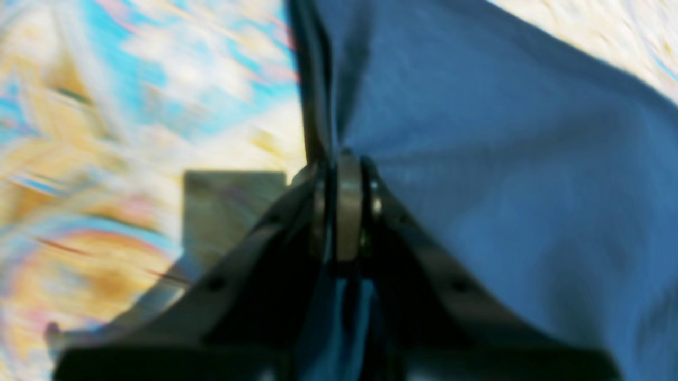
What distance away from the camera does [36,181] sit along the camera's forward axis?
0.12m

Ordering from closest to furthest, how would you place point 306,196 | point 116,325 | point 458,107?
1. point 306,196
2. point 116,325
3. point 458,107

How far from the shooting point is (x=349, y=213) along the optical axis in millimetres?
95

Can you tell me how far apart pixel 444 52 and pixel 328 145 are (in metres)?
0.08

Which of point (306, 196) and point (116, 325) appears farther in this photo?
point (116, 325)

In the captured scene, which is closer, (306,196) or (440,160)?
(306,196)

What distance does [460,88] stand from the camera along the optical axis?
145 millimetres

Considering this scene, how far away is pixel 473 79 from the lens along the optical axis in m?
0.15

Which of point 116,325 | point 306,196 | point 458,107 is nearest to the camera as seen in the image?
point 306,196

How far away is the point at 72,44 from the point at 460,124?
0.591 feet

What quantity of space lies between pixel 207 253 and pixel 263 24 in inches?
4.23

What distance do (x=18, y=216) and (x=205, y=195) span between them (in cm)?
7.5

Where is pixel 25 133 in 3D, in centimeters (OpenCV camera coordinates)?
(-13.4, -2.5, 11.8)

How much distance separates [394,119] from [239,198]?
0.261 ft

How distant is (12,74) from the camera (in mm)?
118

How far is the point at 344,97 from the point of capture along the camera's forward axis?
0.13 m

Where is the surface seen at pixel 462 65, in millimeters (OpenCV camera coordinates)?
(60, -66, 146)

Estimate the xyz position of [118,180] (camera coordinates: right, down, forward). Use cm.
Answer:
(-9.6, -0.6, 12.1)

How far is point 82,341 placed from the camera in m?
0.11

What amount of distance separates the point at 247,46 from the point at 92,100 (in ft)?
0.23

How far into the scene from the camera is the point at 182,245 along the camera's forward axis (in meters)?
0.12

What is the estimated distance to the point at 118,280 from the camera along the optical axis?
118 mm
